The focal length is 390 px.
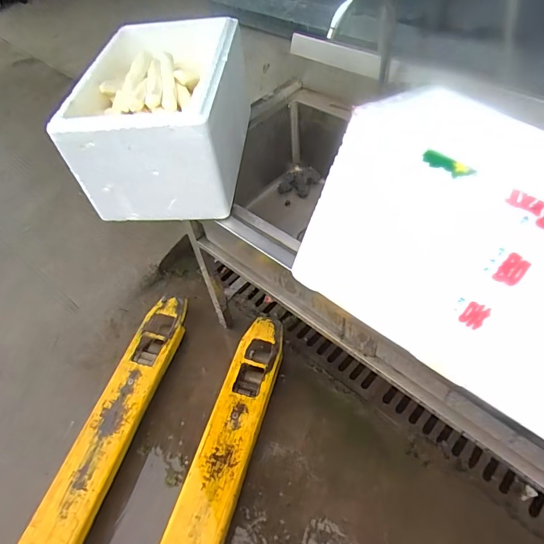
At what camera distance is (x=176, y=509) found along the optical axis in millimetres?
1065

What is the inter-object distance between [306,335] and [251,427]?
17.21 inches

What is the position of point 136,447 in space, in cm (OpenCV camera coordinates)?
(-42.5, 55.3, 123.7)

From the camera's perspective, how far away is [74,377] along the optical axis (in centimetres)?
143.3

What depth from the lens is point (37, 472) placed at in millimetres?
1192

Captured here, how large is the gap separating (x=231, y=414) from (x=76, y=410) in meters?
0.563

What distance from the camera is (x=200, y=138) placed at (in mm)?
684

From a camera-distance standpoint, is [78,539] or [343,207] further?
[78,539]

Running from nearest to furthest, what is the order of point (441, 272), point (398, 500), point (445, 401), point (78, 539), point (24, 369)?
point (441, 272), point (445, 401), point (78, 539), point (398, 500), point (24, 369)

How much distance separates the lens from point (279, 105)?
3.735ft

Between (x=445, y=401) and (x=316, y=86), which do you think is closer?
(x=445, y=401)

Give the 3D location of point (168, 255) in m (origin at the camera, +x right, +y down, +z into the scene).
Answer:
(-0.440, -0.069, 1.672)

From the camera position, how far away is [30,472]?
1.181m

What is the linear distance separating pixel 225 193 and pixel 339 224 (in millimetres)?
374

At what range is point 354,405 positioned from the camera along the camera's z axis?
1304 mm

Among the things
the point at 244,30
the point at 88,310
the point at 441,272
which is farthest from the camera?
the point at 88,310

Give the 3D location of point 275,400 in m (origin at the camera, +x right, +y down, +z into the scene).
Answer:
(0.013, 0.426, 1.307)

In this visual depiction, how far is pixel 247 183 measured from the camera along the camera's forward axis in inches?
47.29

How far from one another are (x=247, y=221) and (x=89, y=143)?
0.332 m

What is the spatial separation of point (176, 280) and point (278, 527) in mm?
980

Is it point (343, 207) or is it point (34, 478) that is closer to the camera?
point (343, 207)

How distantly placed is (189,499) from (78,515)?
0.291m

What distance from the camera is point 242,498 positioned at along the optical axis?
3.767 feet
